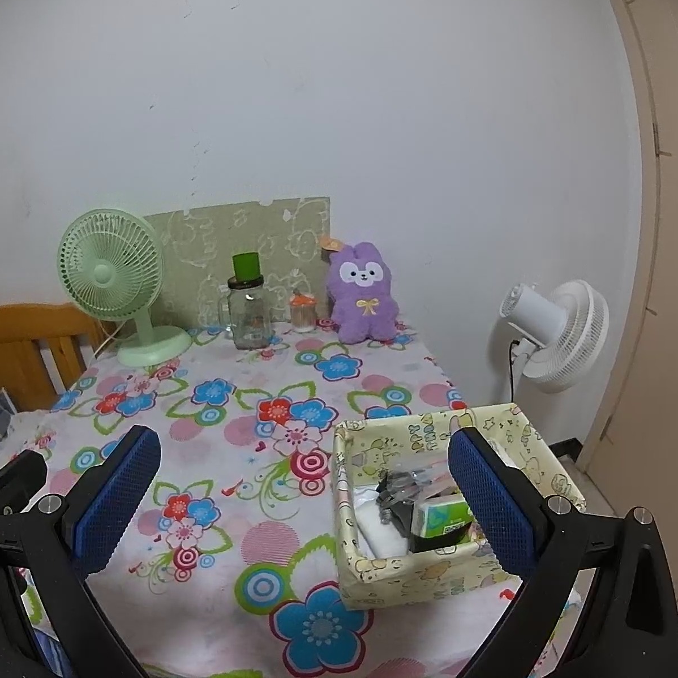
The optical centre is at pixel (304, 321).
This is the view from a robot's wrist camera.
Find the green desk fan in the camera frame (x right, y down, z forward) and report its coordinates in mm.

(-337, -135, 531)

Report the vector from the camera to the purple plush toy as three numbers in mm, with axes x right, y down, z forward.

(111, -95, 698)

